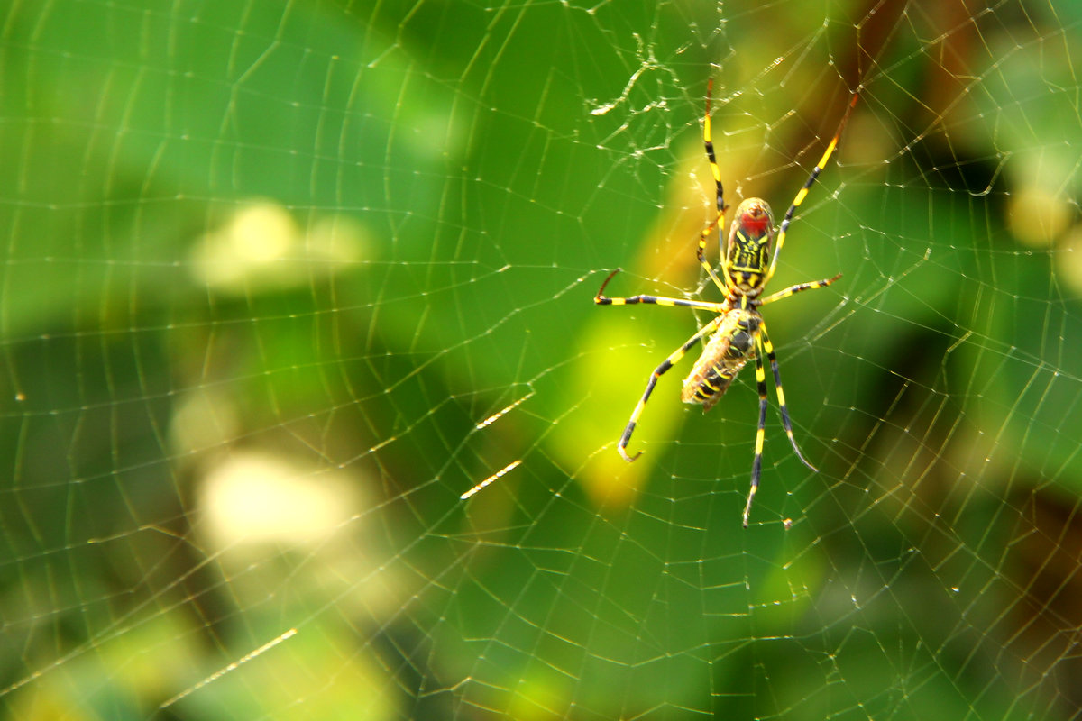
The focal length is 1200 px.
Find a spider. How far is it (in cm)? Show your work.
Location: (734, 310)
Endpoints: (743, 524), (854, 96)
Size in the image = sqrt((854 - 743)^2 + (524 - 96)^2) = 442 px
Real size: about 6.0 cm
Distance from the camera = focal length * real size / size in the image = 1200 * 6.0 / 442 = 16.3 cm
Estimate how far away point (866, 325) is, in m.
0.14
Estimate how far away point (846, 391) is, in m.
0.14
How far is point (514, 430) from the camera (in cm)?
14.0
